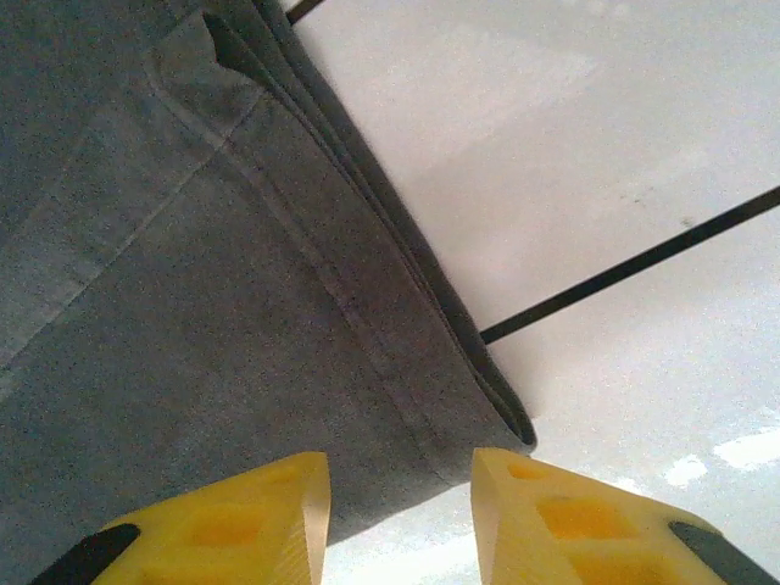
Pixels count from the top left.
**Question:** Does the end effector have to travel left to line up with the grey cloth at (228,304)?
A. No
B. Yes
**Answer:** B. Yes

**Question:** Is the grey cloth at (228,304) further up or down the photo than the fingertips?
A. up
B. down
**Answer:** A. up

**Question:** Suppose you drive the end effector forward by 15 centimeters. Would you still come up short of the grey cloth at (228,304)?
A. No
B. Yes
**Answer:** A. No

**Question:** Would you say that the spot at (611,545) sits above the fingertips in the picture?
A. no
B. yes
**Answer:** A. no

